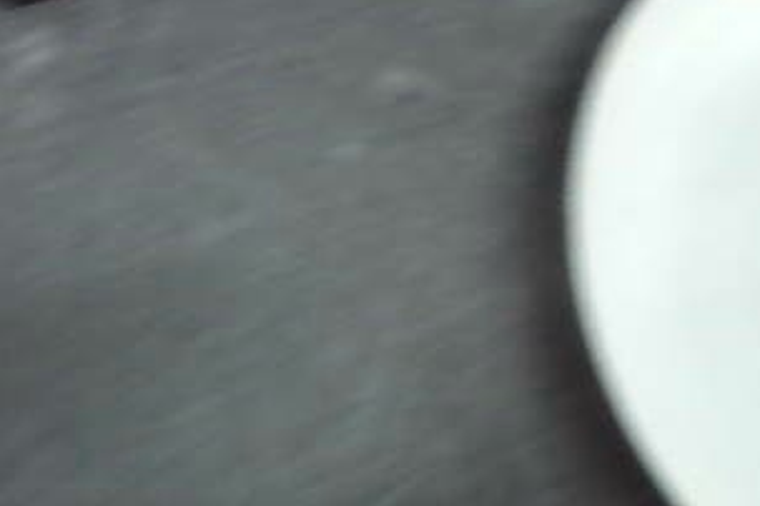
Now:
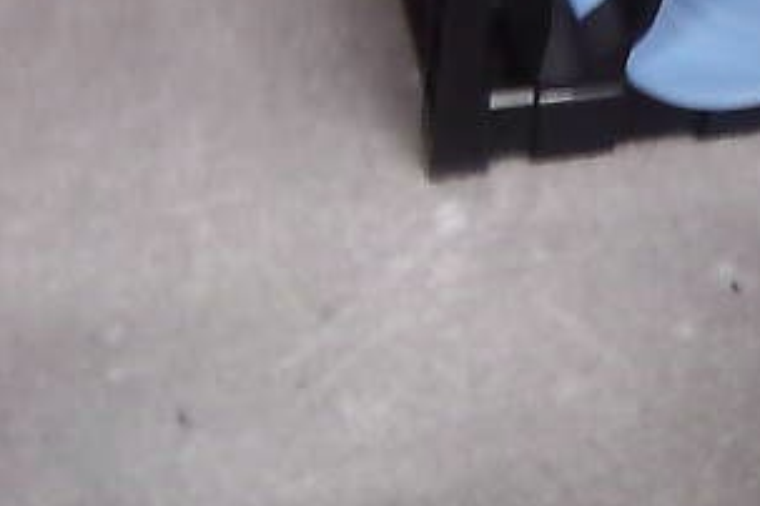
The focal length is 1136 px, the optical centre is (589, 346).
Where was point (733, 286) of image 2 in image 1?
[404, 96]
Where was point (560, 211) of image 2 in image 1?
[182, 27]
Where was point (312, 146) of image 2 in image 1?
out of view
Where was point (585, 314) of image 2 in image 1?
[222, 146]
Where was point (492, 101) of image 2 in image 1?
out of view
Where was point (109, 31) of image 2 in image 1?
out of view
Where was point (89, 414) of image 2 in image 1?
out of view
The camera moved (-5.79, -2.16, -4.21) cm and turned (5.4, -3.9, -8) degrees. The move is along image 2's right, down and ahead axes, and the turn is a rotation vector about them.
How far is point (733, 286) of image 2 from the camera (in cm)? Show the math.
Same point in image 1: (404, 96)
Lens distortion: small
Without the rotation = (404, 96) rotated by (-5.4, 3.9, 8) degrees = (513, 190)
Parallax in x = 513 − 733 = -220 px
Pixels from centre = 513 − 589 = -76 px
Depth = (focal length × move right − pixels from centre × move ahead) / parallax = (1136 × (-5.79) − (-76) × (-4.21)) / (-220) = (-6577.44 − 319.96) / (-220) = -6897.4 / (-220) = 31.4 cm
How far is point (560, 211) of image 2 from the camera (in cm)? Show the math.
Same point in image 1: (182, 27)
Lens distortion: small
Without the rotation = (182, 27) rotated by (-5.4, 3.9, 8) degrees = (314, 99)
Parallax in x = 314 − 560 = -246 px
Pixels from centre = 314 − 589 = -275 px
Depth = (focal length × move right − pixels from centre × move ahead) / parallax = (1136 × (-5.79) − (-275) × (-4.21)) / (-246) = (-6577.44 − 1157.75) / (-246) = -7735.19 / (-246) = 31.4 cm
